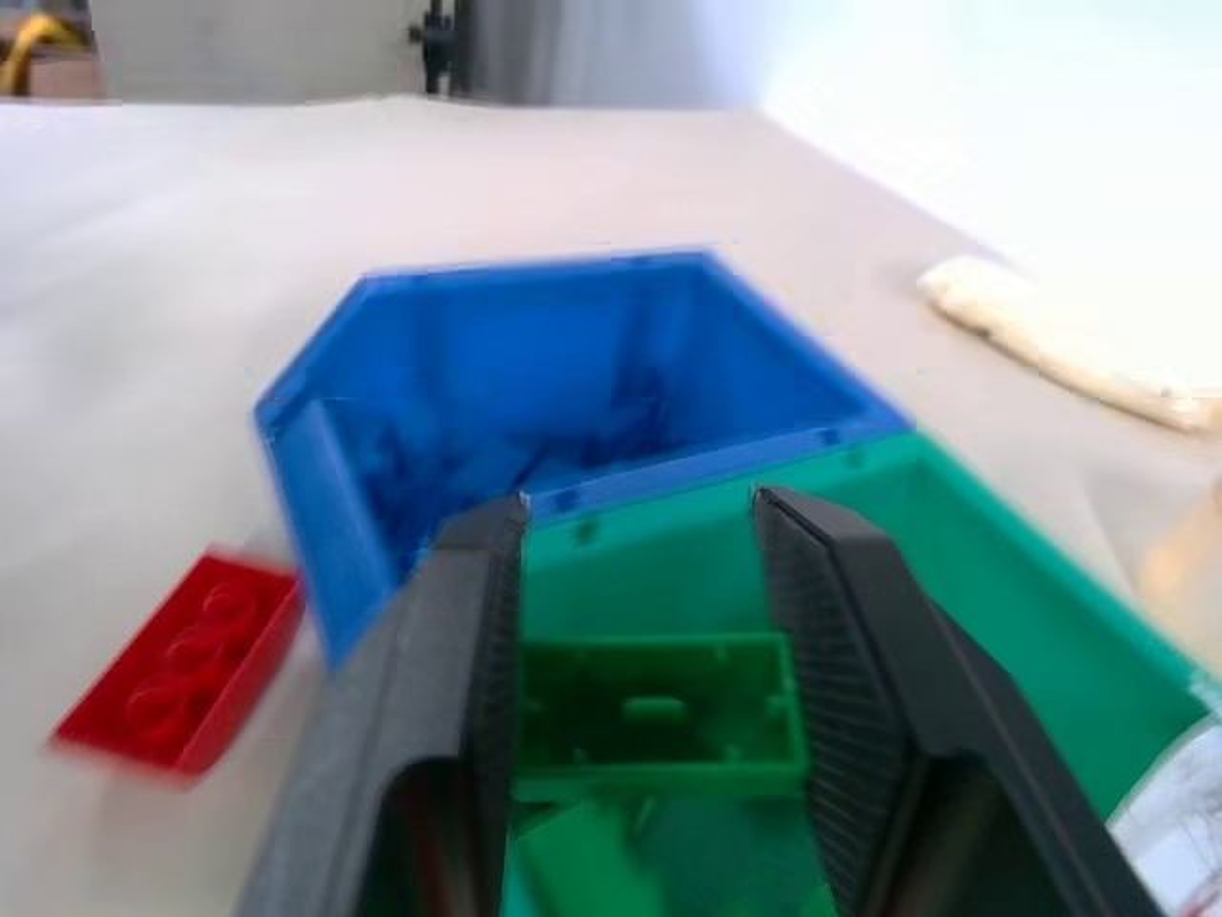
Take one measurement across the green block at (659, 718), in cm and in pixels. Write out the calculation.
Actual span ≈ 1.6 cm
Edge pixels: (657, 639), (661, 791)
Apparent span = sqrt((661 - 657)^2 + (791 - 639)^2) = 152 px
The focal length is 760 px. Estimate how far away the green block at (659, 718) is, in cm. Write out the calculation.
Depth = focal length * actual span / apparent span = 760 * 1.6 / 152 = 8.0 cm
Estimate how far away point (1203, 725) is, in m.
0.17
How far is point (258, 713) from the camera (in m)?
0.21
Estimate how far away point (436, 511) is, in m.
0.26
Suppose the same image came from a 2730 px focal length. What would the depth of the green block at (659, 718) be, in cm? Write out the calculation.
Depth = focal length * actual span / apparent span = 2730 * 1.6 / 152 = 28.7 cm
